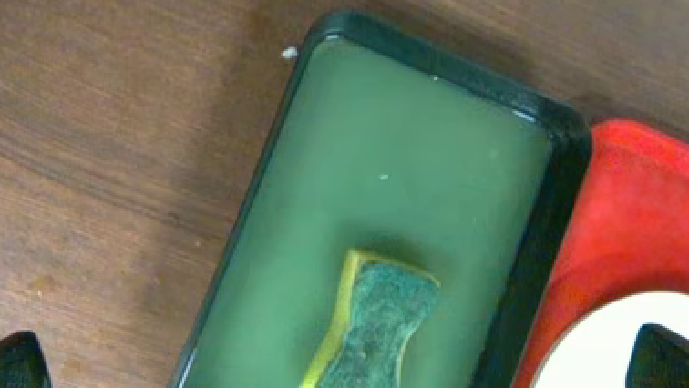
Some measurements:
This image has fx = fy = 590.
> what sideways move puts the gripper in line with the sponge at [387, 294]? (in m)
Should be 0.026 metres right.
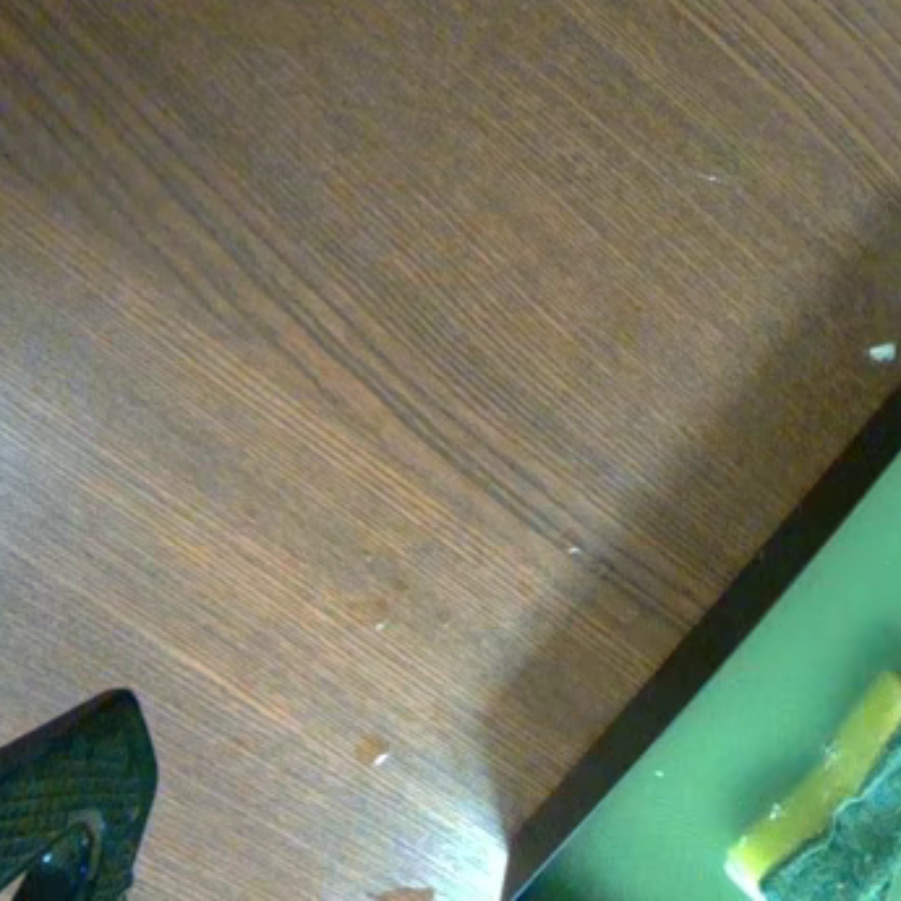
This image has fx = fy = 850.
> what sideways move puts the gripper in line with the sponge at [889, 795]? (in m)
Should be 0.110 metres right.
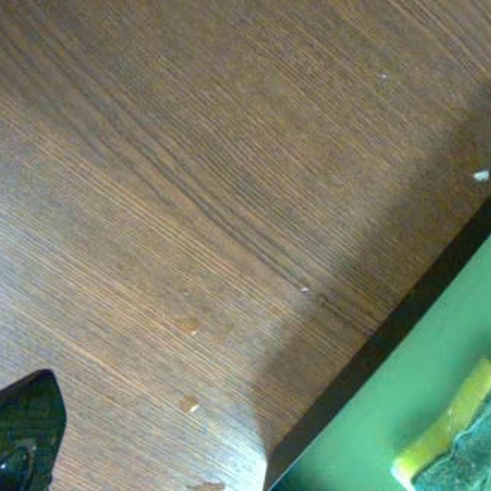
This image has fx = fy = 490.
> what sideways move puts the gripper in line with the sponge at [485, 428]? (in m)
Should be 0.110 metres right.
